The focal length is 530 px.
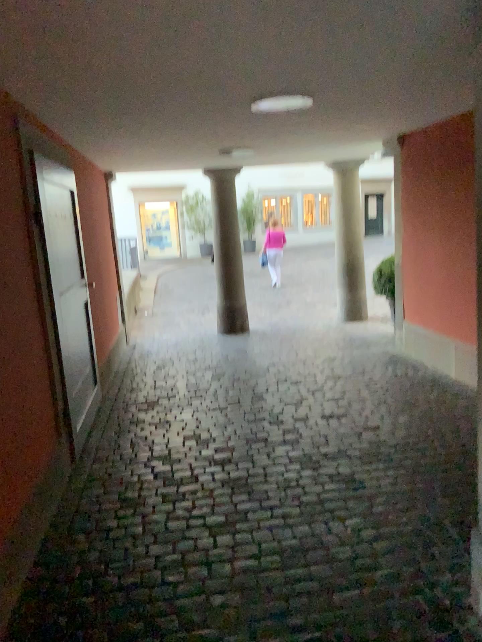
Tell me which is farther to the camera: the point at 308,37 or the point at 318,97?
the point at 318,97

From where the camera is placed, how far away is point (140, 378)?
4.91 metres

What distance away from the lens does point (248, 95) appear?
3.26 m

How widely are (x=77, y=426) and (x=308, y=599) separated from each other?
2253 mm

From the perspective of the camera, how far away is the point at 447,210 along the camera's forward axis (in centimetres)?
444

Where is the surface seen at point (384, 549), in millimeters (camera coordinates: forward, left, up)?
(2160, -584, -954)

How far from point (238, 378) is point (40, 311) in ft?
7.42

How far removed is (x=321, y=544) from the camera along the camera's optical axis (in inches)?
87.4

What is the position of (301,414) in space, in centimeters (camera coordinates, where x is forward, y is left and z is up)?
(370, -43, -69)

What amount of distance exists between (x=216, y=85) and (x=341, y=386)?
95.3 inches

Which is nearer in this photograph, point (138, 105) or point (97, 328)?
point (138, 105)

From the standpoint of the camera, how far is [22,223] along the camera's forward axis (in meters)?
2.60

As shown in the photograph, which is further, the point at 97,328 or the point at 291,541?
the point at 97,328

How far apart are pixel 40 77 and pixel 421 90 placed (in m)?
2.32

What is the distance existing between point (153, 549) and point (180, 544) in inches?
4.6

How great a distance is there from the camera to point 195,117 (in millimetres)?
3986

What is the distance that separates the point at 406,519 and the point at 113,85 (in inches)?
101

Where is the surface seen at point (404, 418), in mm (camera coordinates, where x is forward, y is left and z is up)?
(3482, -1073, -686)

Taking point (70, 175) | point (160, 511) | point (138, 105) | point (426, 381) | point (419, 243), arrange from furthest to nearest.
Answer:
point (419, 243), point (426, 381), point (70, 175), point (138, 105), point (160, 511)

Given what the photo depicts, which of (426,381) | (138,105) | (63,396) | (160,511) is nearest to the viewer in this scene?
(160,511)

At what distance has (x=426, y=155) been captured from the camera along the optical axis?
453cm

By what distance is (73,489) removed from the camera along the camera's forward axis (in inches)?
110

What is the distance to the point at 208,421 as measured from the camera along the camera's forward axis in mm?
3686
